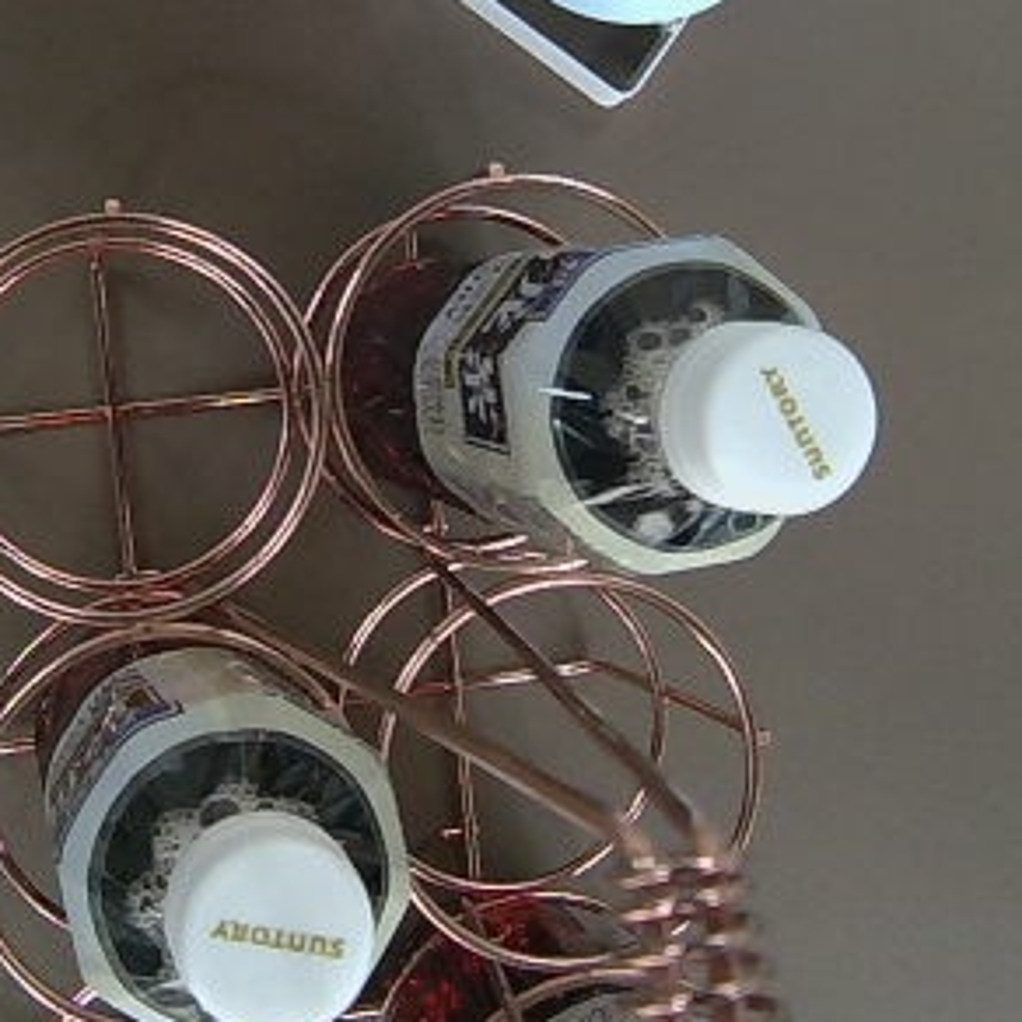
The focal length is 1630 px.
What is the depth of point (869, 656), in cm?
48.5
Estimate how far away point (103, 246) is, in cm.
44.1
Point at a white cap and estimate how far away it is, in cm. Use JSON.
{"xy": [768, 411], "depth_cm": 25.3}
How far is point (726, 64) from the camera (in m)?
0.481
